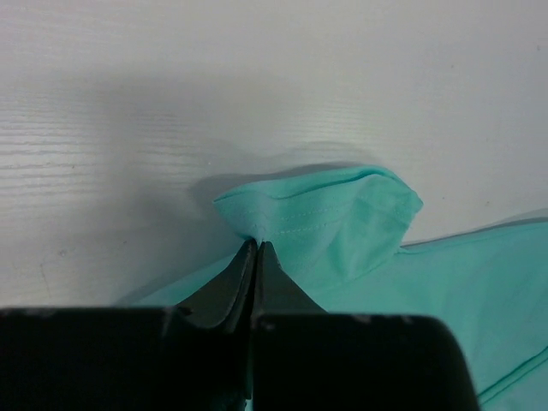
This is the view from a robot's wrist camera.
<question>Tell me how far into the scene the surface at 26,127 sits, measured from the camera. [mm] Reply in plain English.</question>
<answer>Depth: 143 mm.</answer>
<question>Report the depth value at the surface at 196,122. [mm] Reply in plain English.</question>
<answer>Around 171 mm.</answer>
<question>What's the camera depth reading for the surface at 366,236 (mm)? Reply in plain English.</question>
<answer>220 mm or so.</answer>
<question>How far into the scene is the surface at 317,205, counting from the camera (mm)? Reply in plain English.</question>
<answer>The depth is 193 mm.</answer>
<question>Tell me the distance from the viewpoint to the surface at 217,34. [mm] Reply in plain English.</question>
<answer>Somewhere near 168 mm.</answer>
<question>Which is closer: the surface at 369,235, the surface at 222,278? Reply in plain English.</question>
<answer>The nearer one is the surface at 222,278.</answer>
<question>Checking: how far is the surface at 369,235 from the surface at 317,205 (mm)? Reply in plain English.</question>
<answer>About 50 mm.</answer>
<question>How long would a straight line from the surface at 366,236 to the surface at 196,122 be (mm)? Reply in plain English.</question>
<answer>Around 127 mm.</answer>
